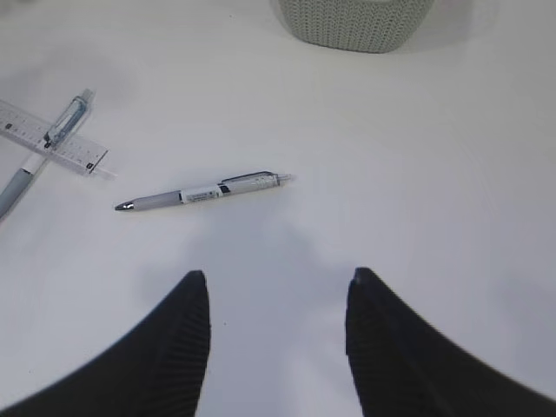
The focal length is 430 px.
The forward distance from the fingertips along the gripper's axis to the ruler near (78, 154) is twenty-seven centimetres.
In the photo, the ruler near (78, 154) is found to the left of the gripper.
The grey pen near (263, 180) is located twenty-four centimetres from the end effector's fingertips.
